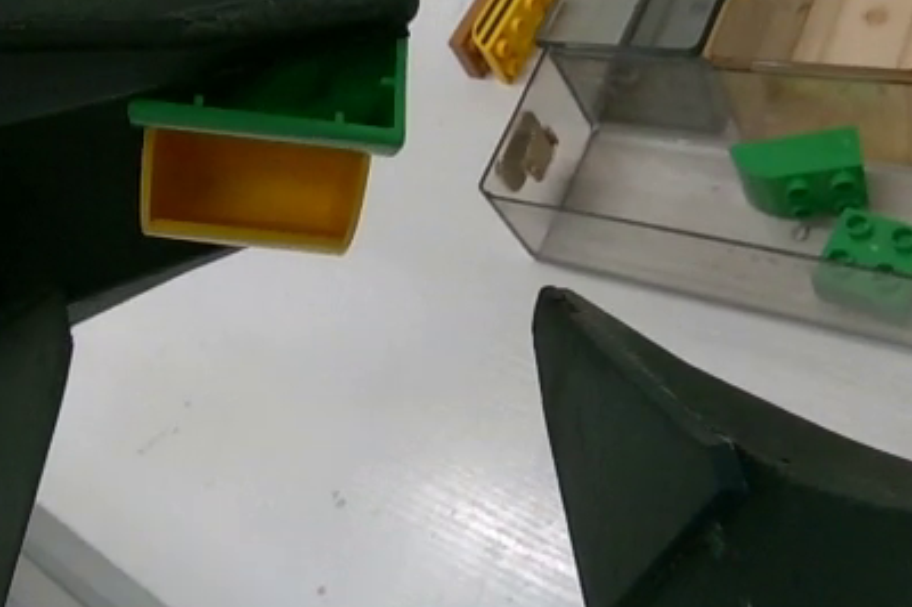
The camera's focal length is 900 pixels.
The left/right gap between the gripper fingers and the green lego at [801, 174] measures 0.189 metres right.
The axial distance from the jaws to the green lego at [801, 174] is 0.152 metres.
